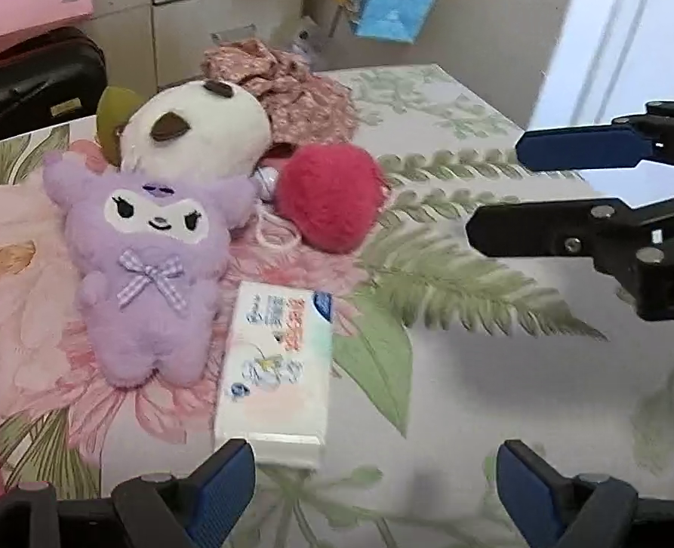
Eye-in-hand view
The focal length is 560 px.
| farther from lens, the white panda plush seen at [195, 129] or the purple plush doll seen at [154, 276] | the white panda plush |
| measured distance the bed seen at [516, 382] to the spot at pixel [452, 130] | 222 mm |
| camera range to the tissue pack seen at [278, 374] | 216 mm |
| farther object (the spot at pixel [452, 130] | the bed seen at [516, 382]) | the spot at pixel [452, 130] |
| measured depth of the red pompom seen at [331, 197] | 282 mm |
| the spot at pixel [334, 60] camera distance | 1124 mm |
